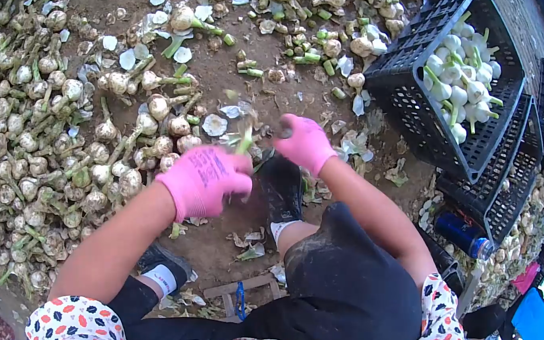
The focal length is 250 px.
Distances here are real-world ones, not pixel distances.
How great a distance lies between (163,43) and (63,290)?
0.52 metres

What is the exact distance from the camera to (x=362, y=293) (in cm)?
18.4

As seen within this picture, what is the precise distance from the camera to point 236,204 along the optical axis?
23.56 inches

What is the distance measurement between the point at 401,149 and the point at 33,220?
970mm

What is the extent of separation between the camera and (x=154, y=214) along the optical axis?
268 mm

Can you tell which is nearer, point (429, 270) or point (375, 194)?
point (429, 270)

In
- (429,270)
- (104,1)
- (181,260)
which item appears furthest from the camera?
(181,260)

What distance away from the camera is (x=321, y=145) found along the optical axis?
1.336 feet

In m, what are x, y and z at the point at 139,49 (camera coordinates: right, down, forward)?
(-0.279, -0.273, 0.437)

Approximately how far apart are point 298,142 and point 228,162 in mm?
148

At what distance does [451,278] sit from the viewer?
1.686 feet

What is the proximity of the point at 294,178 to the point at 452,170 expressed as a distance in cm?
41.0

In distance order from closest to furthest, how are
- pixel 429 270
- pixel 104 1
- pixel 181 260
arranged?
pixel 429 270 < pixel 104 1 < pixel 181 260

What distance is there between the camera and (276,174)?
527 millimetres

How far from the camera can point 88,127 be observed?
47.4 cm

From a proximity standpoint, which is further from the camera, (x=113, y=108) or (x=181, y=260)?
(x=181, y=260)

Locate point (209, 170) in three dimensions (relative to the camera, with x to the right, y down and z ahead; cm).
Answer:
(-7.5, 0.0, 29.0)

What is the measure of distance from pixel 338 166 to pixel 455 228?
2.260ft

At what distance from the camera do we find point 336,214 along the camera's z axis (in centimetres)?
30.6

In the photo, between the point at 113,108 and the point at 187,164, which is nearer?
the point at 187,164

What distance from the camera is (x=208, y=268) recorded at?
63.9 centimetres

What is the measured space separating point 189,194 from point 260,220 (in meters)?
0.36

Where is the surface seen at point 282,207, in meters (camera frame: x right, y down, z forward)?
(0.022, 0.079, 0.520)
